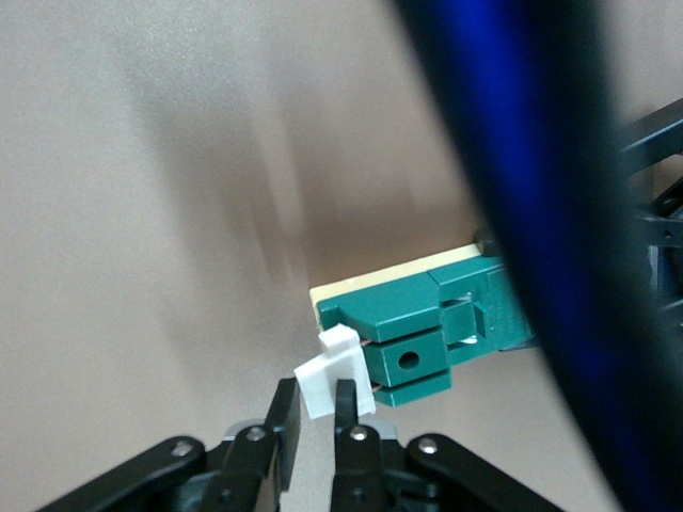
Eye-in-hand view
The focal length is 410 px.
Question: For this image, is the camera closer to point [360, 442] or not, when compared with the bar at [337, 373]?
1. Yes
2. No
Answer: 1

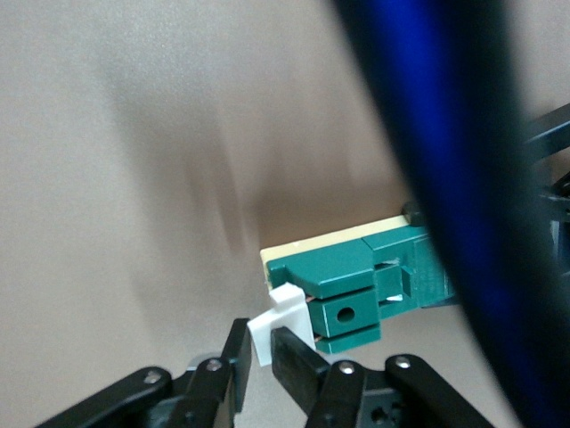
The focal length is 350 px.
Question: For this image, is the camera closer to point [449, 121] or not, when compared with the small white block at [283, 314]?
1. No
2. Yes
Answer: 1

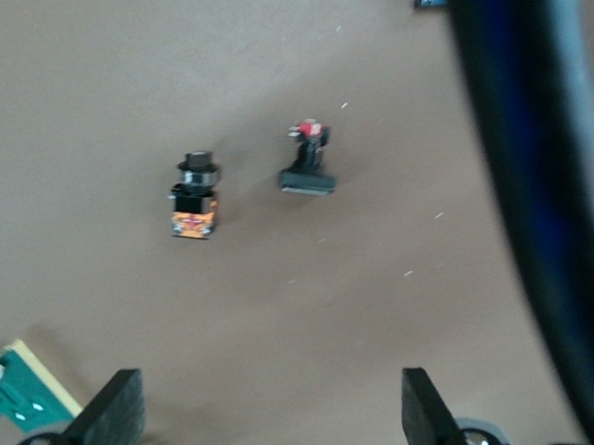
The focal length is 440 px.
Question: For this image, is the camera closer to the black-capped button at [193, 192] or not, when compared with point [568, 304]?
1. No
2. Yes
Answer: 1

